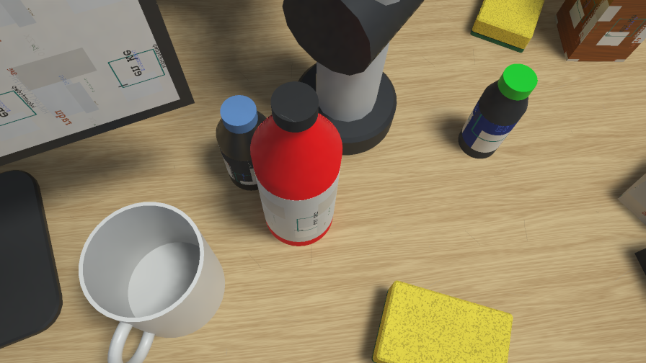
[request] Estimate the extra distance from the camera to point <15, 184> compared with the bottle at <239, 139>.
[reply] Estimated 6.7 cm.
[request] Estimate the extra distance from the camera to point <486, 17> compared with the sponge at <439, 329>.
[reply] Estimated 15.4 cm.
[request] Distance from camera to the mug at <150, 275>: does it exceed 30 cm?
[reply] yes
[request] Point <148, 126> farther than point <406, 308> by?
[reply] About 10.8 cm.
